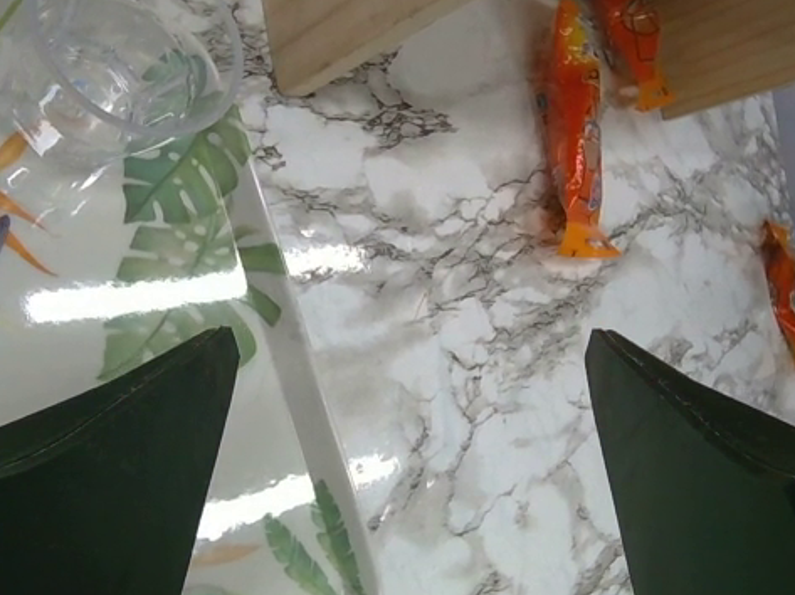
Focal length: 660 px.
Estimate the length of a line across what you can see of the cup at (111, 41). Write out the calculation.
True size ≈ 9.5 cm
Edge pixels: (6, 80), (222, 1)
Size in the image = √((222 − 6)² + (80 − 1)²) = 230 px
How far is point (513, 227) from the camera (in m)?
0.422
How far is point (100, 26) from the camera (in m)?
0.239
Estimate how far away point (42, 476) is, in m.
0.077
